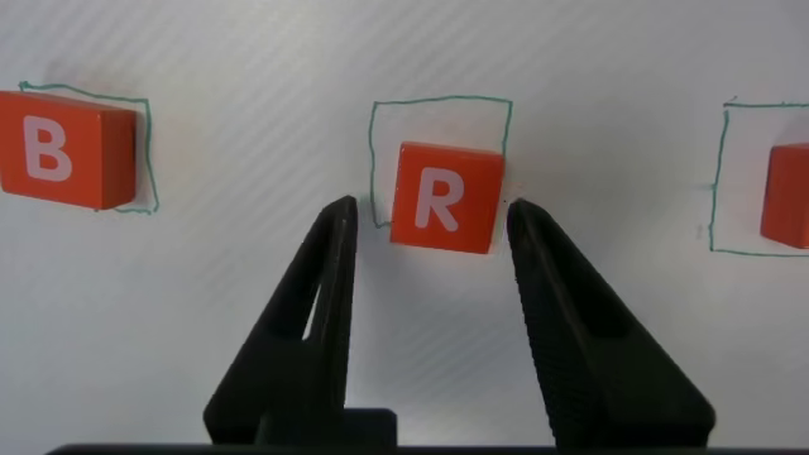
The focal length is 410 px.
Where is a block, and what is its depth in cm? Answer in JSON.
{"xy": [66, 137], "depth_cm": 11.4}
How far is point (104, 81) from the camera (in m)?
0.124
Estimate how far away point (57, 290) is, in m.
0.143
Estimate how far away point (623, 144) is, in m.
0.126
